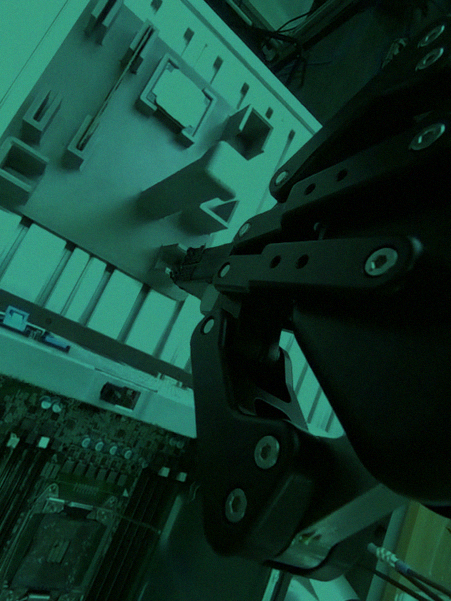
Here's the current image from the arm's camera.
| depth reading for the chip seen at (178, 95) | 35.4cm |
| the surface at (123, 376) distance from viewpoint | 19.9cm |
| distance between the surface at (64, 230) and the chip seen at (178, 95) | 16.8cm |
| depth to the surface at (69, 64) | 31.7cm |
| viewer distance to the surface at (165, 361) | 38.2cm |
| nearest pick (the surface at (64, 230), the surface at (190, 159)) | the surface at (64, 230) |
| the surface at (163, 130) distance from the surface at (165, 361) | 22.9cm |
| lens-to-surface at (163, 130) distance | 36.4cm |
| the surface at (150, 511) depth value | 35.4cm |
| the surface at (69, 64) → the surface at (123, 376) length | 28.3cm |
